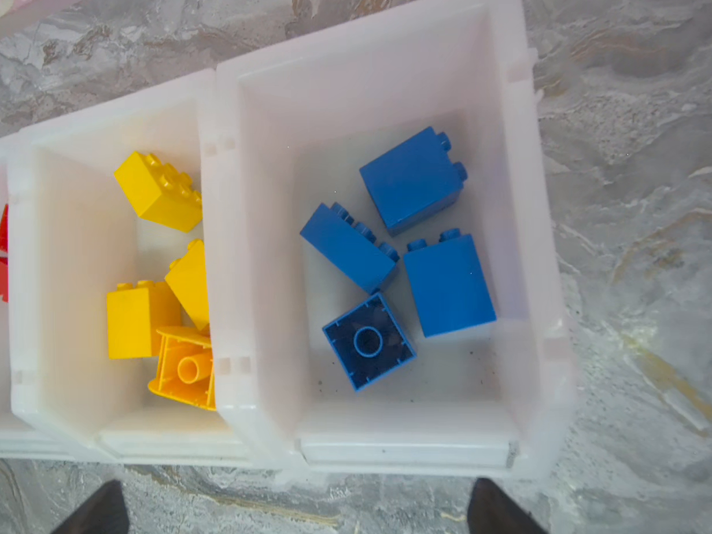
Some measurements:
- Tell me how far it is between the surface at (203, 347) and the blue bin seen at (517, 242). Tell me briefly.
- Close to 15.4 cm.
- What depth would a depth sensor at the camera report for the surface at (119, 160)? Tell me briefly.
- Close to 21.3 cm.
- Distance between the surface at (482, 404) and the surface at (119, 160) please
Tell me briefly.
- Approximately 23.6 cm.
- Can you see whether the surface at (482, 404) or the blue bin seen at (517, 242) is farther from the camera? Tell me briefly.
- The farther one is the surface at (482, 404).
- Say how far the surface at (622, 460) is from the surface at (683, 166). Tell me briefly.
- About 13.1 cm, straight-line.
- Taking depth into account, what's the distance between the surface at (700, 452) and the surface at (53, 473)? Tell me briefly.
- They're about 38.6 cm apart.
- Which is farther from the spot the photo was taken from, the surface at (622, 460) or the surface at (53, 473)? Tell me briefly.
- The surface at (53, 473) is farther.
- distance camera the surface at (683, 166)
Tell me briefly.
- That's 20.8 cm.
